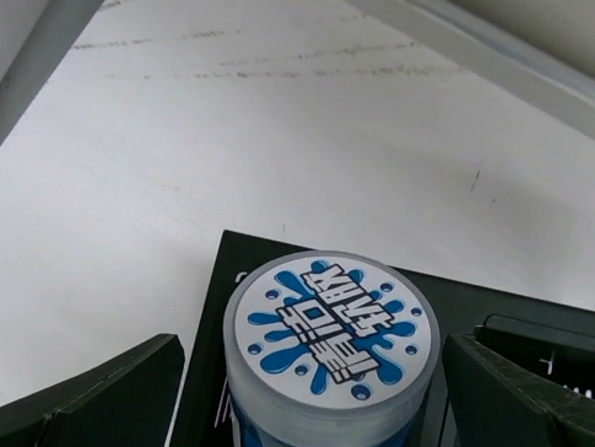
Q: Sideways, where's the blue jar at <329, 383> compared to the fingertips?
A: Taken left-right from the claw, the blue jar at <329, 383> is located 6 millimeters to the right.
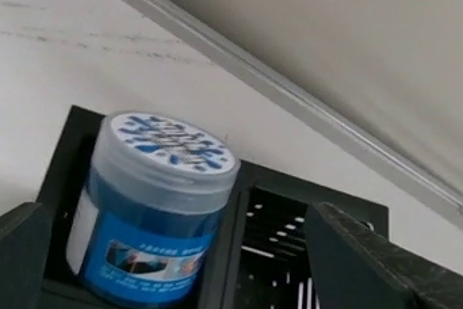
Q: Sideways, where's the blue jar at <155, 209> compared to the fingertips?
A: Taken left-right from the claw, the blue jar at <155, 209> is located 11 millimeters to the left.
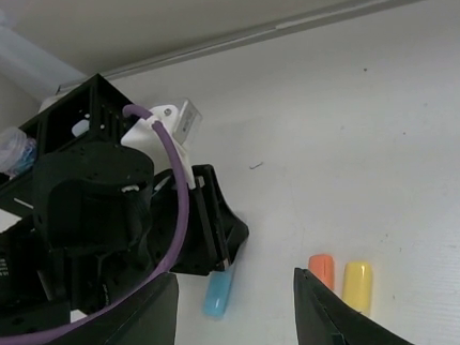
Q: Sideways, where's the blue marker at <217, 293> compared to the fingertips?
A: Taken left-right from the claw, the blue marker at <217, 293> is located 28 millimeters to the left.
